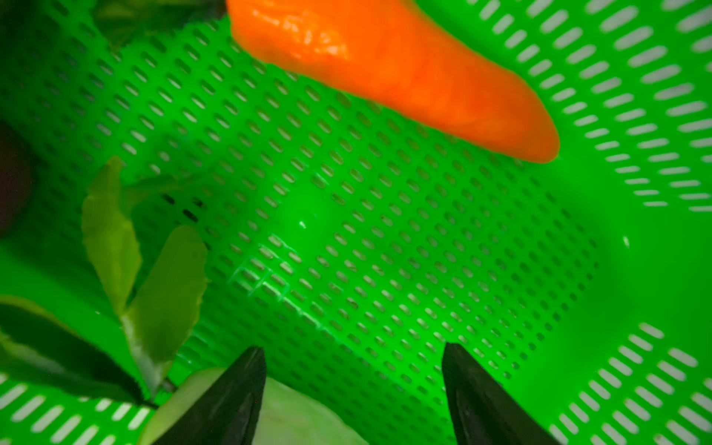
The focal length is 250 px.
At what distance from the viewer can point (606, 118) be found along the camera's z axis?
11.5cm

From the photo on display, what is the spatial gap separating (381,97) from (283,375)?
136 mm

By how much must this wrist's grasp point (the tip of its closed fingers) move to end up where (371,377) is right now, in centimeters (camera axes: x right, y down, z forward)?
(1.2, 3.2, 4.1)

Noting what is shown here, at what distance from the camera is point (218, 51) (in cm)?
10.8

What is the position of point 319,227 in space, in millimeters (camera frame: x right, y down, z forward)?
(-16, 5, 123)

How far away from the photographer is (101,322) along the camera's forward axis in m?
0.119

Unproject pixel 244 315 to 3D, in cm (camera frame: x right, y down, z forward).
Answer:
(-5.4, 4.7, 12.5)

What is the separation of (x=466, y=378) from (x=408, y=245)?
0.199ft

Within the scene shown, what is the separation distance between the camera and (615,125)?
0.115 metres

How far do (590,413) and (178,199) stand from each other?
221 mm

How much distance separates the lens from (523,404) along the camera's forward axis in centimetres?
13.9

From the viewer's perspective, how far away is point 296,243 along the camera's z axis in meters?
0.123

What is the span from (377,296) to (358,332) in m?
0.021

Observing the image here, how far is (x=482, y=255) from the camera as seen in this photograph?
0.132m

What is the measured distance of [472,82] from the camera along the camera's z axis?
3.97 inches

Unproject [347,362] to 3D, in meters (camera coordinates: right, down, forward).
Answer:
(-0.002, 0.073, 0.133)

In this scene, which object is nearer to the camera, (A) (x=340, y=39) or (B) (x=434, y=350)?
(A) (x=340, y=39)

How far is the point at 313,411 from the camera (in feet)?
0.412

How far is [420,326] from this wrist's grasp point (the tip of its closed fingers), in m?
0.055

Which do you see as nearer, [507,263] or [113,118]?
[113,118]

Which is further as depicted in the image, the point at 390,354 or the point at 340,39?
the point at 390,354

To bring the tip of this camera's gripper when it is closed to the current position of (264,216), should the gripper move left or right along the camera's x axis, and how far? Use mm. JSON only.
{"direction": "left", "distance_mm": 40}

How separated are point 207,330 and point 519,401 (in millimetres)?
172

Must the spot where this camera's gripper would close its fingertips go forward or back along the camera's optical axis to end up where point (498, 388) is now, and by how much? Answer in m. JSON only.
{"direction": "back", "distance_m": 0.024}

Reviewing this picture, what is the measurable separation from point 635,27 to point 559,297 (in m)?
0.119
